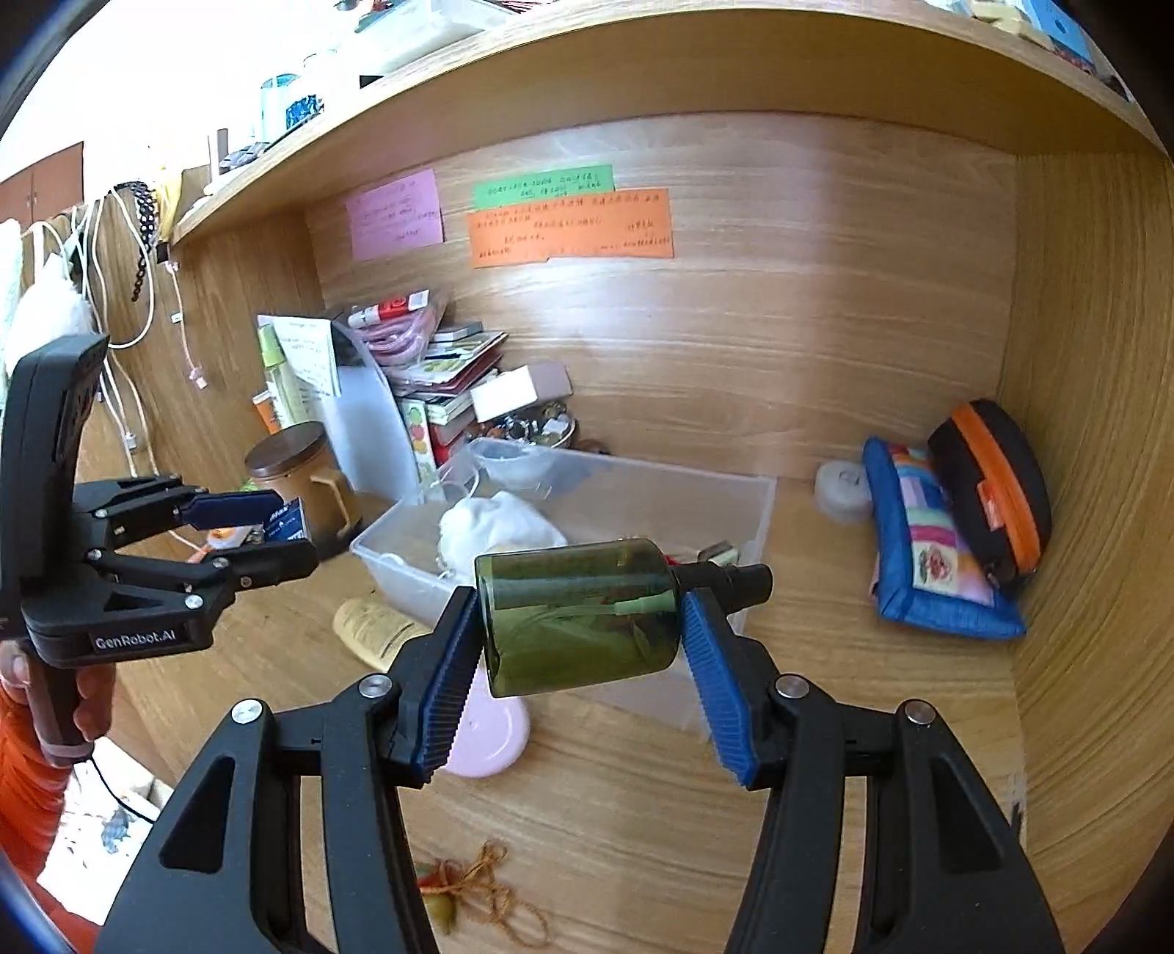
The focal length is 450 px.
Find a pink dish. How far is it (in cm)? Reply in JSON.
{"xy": [492, 727], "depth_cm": 20.4}
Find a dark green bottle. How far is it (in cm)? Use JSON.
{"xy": [580, 617], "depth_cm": 10.4}
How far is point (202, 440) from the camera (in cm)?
38.6
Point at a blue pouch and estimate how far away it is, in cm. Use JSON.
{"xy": [932, 544], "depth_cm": 23.3}
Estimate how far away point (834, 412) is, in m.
0.36
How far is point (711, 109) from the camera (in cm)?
24.9
